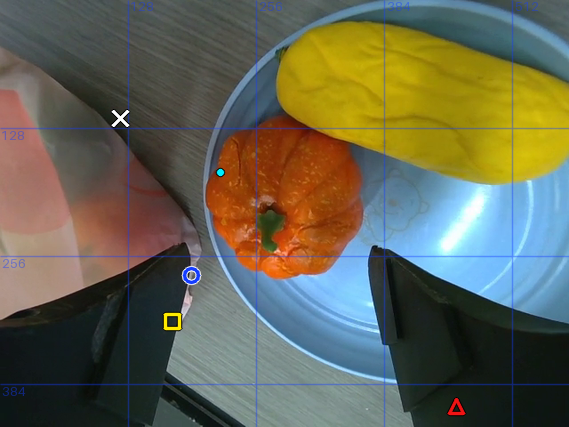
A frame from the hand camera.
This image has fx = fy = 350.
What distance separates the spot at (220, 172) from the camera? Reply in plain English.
The distance between the lens and the spot at (220, 172) is 15.9 centimetres.

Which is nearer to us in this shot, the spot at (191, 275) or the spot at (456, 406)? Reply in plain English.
Between the spot at (191, 275) and the spot at (456, 406), the one that comes first in depth is the spot at (456, 406).

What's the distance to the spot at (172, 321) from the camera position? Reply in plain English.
From the viewpoint of this photo, the spot at (172, 321) is 13.0 centimetres away.

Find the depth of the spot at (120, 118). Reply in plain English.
Measured from the camera, the spot at (120, 118) is 23.1 centimetres away.

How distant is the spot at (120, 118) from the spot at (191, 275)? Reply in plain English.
Going straight from the spot at (191, 275) to the spot at (120, 118) covers 11.9 centimetres.

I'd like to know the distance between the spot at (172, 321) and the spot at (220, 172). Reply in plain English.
The distance separating the spot at (172, 321) and the spot at (220, 172) is roughly 6.7 centimetres.

